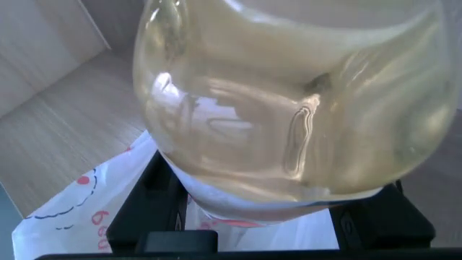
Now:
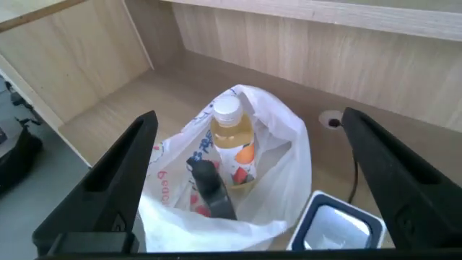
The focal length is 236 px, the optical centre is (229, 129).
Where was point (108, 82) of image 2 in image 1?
[47, 71]
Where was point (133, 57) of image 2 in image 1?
[79, 35]
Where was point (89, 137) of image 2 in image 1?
[16, 150]
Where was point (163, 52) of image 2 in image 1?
[122, 28]
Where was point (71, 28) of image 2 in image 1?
out of view
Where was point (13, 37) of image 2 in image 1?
out of view
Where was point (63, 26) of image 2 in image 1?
out of view
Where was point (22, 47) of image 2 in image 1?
out of view
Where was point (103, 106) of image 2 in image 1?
[41, 103]
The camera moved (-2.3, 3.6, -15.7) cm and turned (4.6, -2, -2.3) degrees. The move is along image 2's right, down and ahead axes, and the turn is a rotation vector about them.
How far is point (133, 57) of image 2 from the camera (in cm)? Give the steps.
In image 1: (79, 35)
Lens distortion: small
Corrected for the turn = (79, 35) rotated by (-4.6, 2, 2.3) degrees = (98, 53)
Shift in x = 98 − 133 = -35 px
Pixels from centre = 98 − 229 = -131 px
Depth = (focal length × move right − pixels from centre × move ahead) / shift = (236 × (-2.3) − (-131) × (-15.7)) / (-35) = (-542.8 − 2056.7) / (-35) = -2599.5 / (-35) = 74.3 cm
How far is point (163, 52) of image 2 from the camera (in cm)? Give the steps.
In image 1: (122, 28)
Lens distortion: small
Corrected for the turn = (122, 28) rotated by (-4.6, 2, 2.3) degrees = (138, 47)
Shift in x = 138 − 163 = -25 px
Pixels from centre = 138 − 229 = -91 px
Depth = (focal length × move right − pixels from centre × move ahead) / shift = (236 × (-2.3) − (-91) × (-15.7)) / (-25) = (-542.8 − 1428.7) / (-25) = -1971.5 / (-25) = 78.9 cm
